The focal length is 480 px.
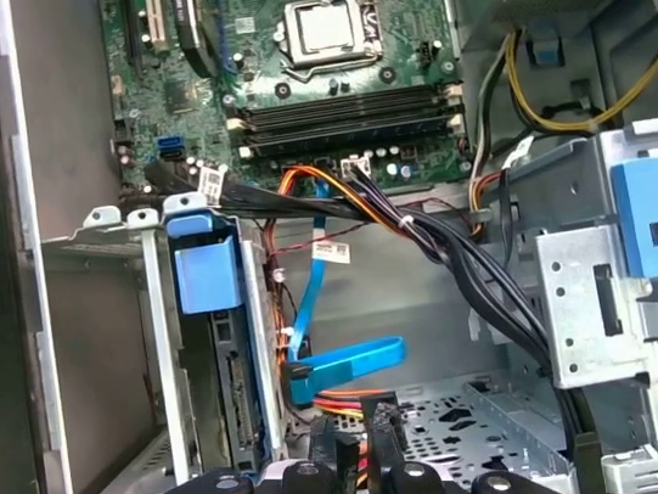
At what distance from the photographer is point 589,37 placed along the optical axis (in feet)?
1.164

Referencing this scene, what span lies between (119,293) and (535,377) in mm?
269

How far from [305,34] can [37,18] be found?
0.165m

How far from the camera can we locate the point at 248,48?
339mm

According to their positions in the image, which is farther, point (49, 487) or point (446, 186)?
point (446, 186)

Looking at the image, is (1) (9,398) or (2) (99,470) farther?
(2) (99,470)

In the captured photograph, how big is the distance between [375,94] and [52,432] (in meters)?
0.270

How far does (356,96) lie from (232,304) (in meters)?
0.197

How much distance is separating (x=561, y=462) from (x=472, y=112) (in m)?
0.237

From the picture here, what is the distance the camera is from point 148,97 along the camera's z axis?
335mm

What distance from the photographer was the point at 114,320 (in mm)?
293

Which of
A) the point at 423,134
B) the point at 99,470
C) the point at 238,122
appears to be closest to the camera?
the point at 99,470

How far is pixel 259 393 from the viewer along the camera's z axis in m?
0.202

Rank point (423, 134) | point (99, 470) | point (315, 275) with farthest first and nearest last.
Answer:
point (423, 134), point (315, 275), point (99, 470)

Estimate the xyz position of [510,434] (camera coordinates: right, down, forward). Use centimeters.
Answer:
(9.4, 9.8, 24.9)

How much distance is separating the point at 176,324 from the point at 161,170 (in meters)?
0.118

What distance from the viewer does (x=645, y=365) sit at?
0.621ft

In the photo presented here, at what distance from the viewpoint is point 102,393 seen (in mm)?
257

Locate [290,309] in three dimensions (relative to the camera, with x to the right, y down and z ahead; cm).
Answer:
(-2.5, 4.1, 31.4)

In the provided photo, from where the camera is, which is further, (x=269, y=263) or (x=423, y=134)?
(x=423, y=134)

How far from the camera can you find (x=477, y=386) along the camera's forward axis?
0.340m

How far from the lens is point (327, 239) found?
296mm

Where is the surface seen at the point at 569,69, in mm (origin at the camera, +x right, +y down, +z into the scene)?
(176, -130, 354)
